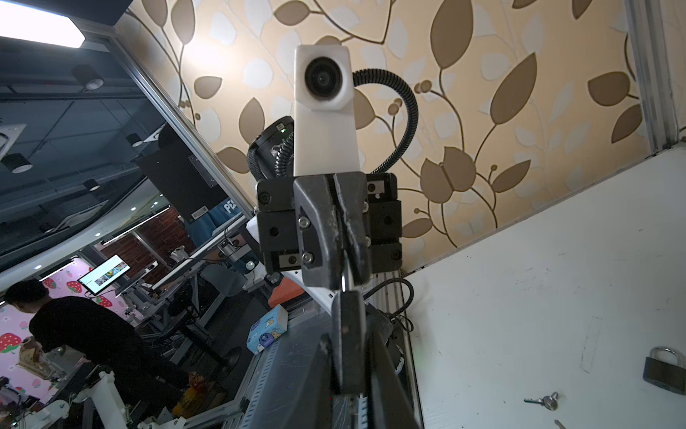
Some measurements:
What's the camera depth reading for the point at (356, 320)?
8.1 cm

distance camera the point at (463, 97)
60.4 cm

Is the point at (274, 199) in front of the point at (210, 153), as seen from the camera?
yes

Please report the distance between the lens and the point at (441, 408).
41.5 cm

Let me know the depth of the point at (549, 383).
36.0 cm

what depth is the point at (558, 38) at
54.4 cm

dist the point at (549, 383) to the point at (274, 199)?
47.3 cm

Could you tell me how far apart the point at (441, 408) and the point at (356, 320) really are?
46.7 cm

